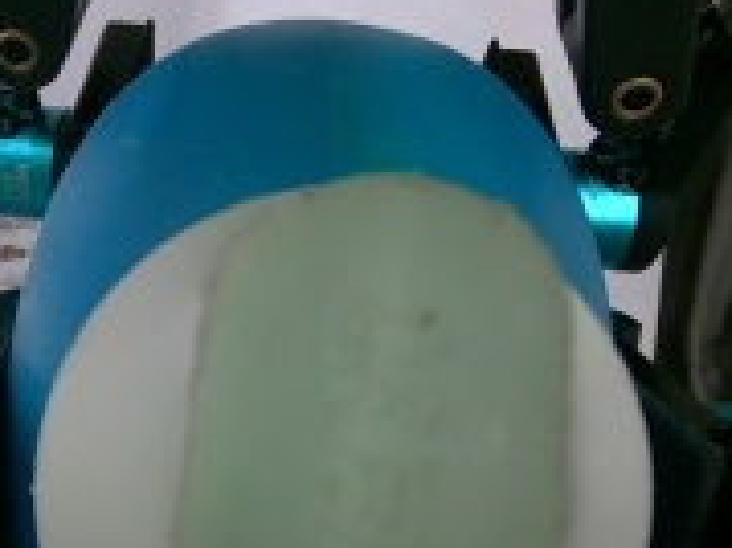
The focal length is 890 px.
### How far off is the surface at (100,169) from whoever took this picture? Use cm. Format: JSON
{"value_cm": 7.6}

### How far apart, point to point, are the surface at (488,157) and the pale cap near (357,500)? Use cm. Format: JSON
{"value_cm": 3.2}

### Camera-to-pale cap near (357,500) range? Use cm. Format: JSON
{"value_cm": 5.4}

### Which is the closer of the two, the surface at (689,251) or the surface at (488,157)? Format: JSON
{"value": "surface at (488,157)"}

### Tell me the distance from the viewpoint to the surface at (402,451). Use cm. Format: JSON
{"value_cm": 5.4}

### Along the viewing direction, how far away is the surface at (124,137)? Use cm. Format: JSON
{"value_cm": 7.5}

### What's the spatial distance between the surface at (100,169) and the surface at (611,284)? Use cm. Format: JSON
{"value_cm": 29.4}

